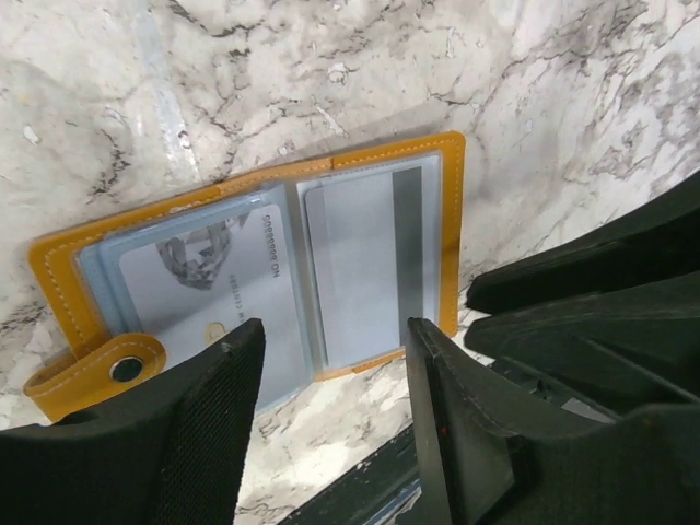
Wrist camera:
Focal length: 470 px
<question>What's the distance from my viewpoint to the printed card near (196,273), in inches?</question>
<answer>about 6.1 in</answer>
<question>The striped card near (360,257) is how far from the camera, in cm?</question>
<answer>about 19.9 cm</answer>
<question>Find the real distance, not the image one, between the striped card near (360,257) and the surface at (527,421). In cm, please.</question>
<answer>about 13.4 cm</answer>
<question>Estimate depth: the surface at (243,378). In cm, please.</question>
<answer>about 12.1 cm</answer>
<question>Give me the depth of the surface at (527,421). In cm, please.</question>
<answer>about 6.9 cm</answer>
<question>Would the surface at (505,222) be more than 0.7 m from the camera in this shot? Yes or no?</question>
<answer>no</answer>
